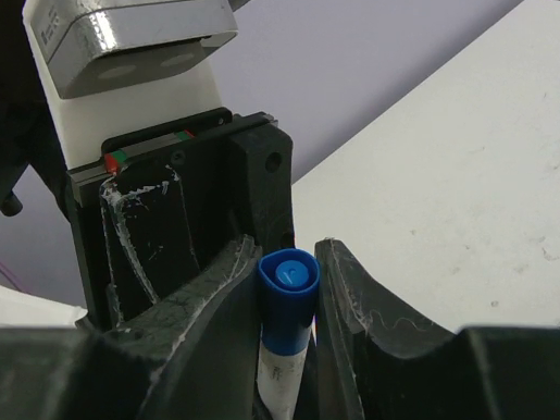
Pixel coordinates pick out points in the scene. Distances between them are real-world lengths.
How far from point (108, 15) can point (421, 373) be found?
0.329ft

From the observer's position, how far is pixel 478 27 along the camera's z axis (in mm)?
814

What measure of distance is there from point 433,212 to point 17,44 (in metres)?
0.492

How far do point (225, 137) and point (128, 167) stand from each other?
0.035 m

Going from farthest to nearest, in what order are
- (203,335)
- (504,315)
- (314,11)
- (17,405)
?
1. (314,11)
2. (504,315)
3. (203,335)
4. (17,405)

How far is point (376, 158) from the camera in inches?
26.53

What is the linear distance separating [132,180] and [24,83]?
0.081 meters

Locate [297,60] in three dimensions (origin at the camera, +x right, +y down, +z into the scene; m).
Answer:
(0.026, -0.220, 0.686)

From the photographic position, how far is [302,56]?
686 mm

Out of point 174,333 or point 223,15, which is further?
point 223,15

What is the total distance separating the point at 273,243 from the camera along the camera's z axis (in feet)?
0.573

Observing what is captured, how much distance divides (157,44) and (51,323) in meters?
0.390

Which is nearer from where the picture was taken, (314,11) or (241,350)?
(241,350)

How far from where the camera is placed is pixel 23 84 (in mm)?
181

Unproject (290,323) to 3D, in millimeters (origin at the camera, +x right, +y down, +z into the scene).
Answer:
(3, 30, 126)

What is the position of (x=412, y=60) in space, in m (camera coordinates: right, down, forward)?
(0.225, -0.253, 0.781)

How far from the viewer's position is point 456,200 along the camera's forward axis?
562 mm

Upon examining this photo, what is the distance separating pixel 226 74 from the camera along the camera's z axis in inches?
25.52

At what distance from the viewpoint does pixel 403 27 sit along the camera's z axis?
2.434 ft

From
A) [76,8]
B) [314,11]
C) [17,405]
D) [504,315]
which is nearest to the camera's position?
[17,405]

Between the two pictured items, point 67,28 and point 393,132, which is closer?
point 67,28

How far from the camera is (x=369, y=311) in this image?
87 mm

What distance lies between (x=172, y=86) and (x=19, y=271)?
0.610 m
